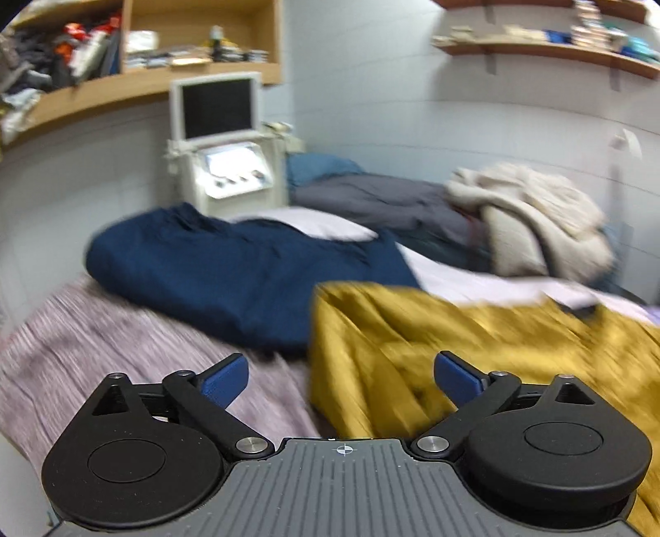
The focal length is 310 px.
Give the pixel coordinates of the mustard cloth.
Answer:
(474, 351)

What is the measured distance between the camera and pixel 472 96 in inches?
51.64

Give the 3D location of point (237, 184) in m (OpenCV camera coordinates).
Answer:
(-0.353, -0.315, 0.967)

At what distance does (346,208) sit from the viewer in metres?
1.261

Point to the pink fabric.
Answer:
(103, 351)

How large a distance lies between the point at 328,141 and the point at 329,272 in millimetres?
1868

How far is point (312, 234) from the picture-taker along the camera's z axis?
2.148 ft

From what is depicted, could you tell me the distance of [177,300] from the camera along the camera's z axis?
1.224 ft

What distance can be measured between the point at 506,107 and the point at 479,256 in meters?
0.923

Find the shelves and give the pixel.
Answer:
(549, 50)

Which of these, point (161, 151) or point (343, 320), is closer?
point (343, 320)

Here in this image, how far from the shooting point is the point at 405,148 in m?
1.720

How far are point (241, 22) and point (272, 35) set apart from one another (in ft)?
0.643

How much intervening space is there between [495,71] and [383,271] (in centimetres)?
141.2

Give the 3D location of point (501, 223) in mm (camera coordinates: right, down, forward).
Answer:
(480, -165, 833)

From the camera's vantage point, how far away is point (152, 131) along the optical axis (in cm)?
98.6

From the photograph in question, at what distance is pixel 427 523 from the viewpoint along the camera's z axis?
0.124 ft

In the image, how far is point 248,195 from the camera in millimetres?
991

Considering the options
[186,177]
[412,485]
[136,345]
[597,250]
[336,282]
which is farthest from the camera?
[186,177]

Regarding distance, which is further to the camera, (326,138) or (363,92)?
(326,138)
